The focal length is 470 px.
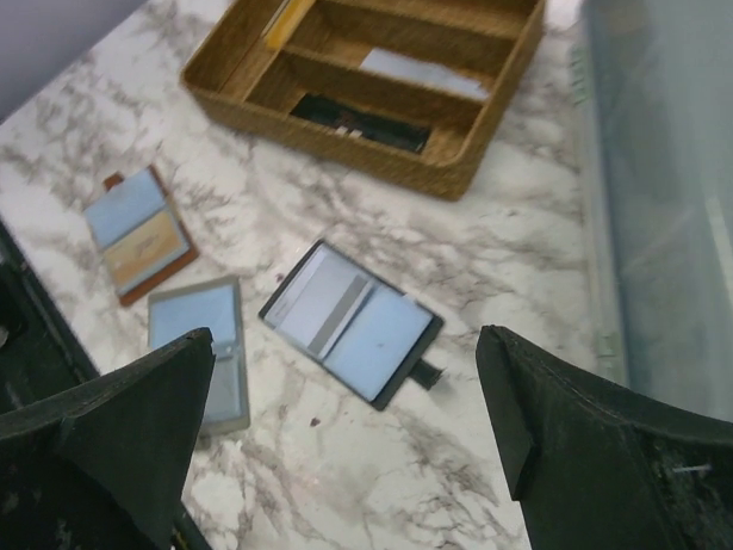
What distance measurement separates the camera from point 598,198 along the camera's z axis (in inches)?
13.07

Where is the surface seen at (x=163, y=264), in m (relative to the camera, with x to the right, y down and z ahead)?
(-0.224, -0.012, 0.515)

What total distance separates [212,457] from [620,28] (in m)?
0.485

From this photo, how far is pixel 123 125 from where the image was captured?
0.624m

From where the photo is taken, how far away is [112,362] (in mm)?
498

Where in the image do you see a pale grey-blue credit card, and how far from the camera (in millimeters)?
(321, 300), 464 millimeters

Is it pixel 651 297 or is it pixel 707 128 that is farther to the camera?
pixel 651 297

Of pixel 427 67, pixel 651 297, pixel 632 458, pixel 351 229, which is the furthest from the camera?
pixel 427 67

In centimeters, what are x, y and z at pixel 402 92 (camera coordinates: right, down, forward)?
(3.8, -19.2, 49.0)

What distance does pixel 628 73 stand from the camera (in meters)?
0.305

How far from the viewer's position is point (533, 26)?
47.4 cm

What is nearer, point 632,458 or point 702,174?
point 632,458

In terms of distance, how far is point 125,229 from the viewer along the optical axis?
0.543 meters

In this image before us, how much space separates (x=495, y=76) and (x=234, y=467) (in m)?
0.489

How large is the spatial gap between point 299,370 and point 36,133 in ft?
1.773

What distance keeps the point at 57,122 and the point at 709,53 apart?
2.460ft

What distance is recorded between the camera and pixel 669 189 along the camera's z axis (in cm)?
25.0

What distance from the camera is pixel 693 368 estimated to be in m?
0.225
